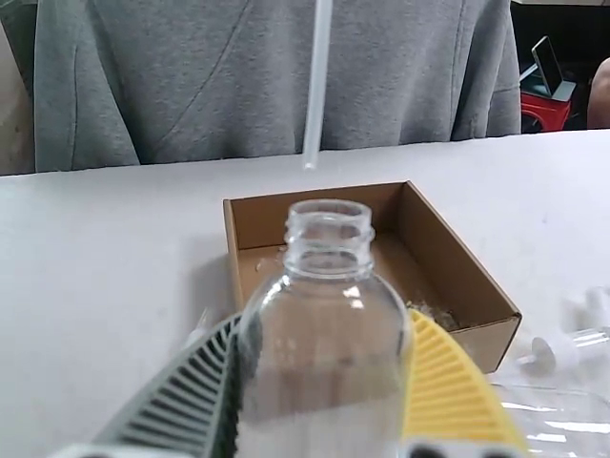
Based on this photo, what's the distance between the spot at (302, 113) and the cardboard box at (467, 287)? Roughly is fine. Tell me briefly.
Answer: Looks like 0.30 meters.
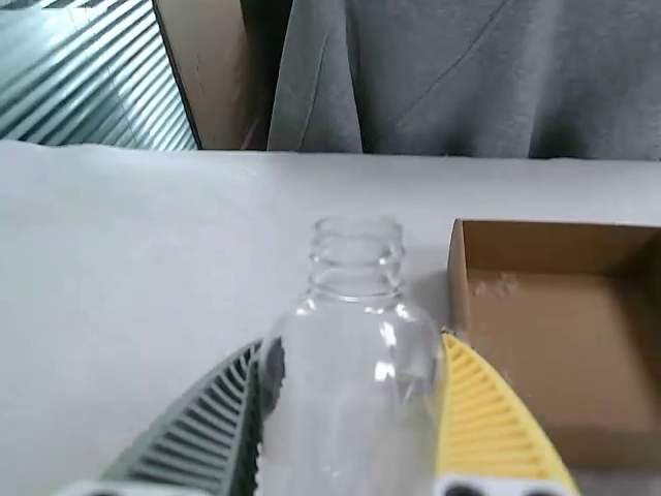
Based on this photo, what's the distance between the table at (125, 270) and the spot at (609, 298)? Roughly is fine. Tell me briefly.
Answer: Looks like 0.38 meters.
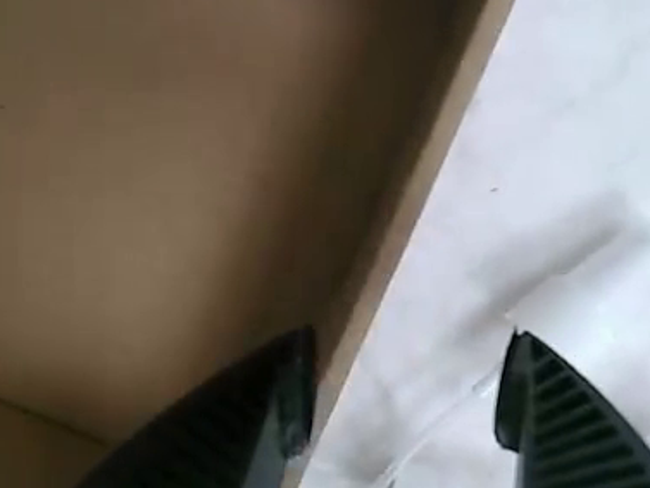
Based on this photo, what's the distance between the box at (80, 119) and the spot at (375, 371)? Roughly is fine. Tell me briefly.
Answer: Looks like 0.10 meters.
